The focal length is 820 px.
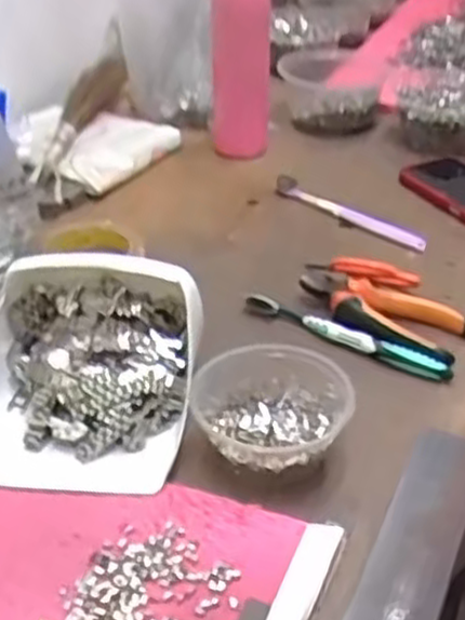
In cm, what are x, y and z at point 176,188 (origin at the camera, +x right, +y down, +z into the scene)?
(-5.8, -12.7, 89.7)

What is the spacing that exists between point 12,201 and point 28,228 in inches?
1.02

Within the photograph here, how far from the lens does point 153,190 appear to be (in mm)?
883

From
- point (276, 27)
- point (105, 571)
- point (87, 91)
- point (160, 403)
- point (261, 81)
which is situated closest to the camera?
point (105, 571)

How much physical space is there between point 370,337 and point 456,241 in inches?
8.16

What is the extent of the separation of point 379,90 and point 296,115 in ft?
0.350

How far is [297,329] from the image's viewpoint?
2.222 feet

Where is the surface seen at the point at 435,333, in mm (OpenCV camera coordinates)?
(168, 20, 675)

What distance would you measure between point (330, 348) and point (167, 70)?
18.48 inches

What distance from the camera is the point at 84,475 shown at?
0.534m

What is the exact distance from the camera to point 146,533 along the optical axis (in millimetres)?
492

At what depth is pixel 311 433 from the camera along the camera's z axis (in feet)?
1.772

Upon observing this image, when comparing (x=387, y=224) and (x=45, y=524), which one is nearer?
(x=45, y=524)

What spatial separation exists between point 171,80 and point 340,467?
0.605 m

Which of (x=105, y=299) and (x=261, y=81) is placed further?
(x=261, y=81)

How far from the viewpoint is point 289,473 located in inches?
20.85

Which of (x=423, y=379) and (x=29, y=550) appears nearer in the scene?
(x=29, y=550)

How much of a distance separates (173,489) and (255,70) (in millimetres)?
556

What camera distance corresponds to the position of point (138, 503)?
512mm

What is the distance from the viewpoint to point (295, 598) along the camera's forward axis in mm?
449

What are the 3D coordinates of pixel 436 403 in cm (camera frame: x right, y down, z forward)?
(15.2, 7.0, 60.1)

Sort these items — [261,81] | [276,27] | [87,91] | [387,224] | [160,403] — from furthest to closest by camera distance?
[276,27]
[87,91]
[261,81]
[387,224]
[160,403]

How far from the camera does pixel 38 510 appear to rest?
20.06 inches
